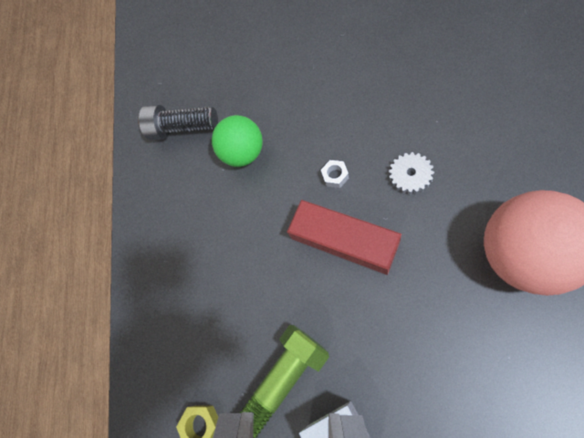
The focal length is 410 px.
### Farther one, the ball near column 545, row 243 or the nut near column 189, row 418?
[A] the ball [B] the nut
B

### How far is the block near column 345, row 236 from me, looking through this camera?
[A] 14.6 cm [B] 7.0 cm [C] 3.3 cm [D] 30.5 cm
D

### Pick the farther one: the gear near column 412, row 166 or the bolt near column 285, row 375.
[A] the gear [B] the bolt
A

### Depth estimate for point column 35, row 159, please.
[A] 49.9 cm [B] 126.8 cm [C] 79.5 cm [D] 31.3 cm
B

